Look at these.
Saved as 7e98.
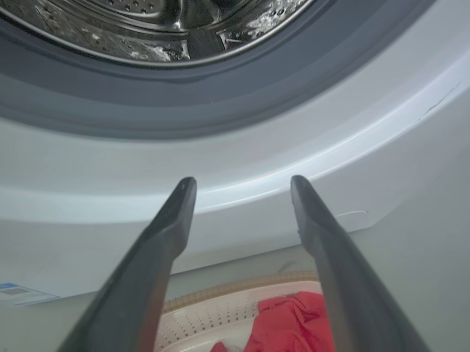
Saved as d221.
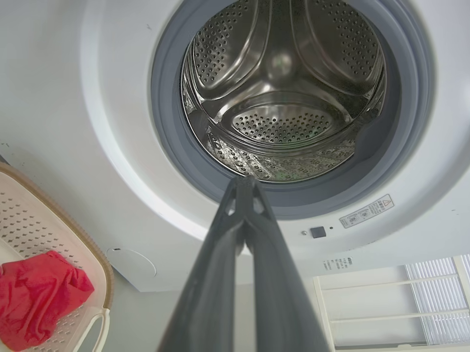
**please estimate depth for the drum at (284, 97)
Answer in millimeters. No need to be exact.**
674 mm.

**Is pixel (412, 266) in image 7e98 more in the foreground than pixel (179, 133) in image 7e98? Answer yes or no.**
No.

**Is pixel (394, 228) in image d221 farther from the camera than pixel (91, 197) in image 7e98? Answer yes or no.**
Yes.

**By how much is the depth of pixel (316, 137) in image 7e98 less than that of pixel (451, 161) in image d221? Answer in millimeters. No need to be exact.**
70 mm.

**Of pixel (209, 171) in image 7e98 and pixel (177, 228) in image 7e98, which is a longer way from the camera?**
Pixel (209, 171) in image 7e98.

